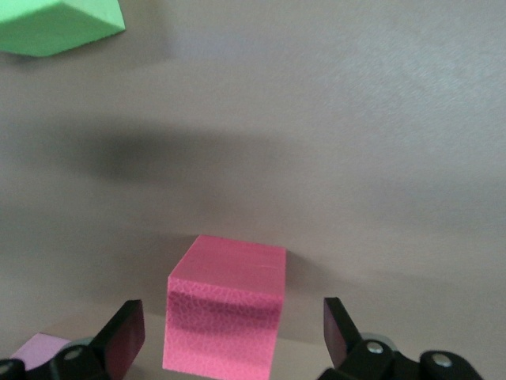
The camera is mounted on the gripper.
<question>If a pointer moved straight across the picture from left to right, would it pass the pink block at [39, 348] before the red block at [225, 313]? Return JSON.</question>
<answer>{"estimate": "yes"}</answer>
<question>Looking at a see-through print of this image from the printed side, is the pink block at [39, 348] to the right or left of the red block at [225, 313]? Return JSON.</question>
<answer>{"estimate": "left"}</answer>
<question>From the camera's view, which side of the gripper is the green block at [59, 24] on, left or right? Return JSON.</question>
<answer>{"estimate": "left"}</answer>
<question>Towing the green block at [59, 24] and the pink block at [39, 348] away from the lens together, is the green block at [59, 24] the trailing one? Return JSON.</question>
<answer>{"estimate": "yes"}</answer>
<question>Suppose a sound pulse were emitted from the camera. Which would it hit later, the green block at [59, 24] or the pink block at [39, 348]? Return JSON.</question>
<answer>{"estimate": "the pink block"}</answer>
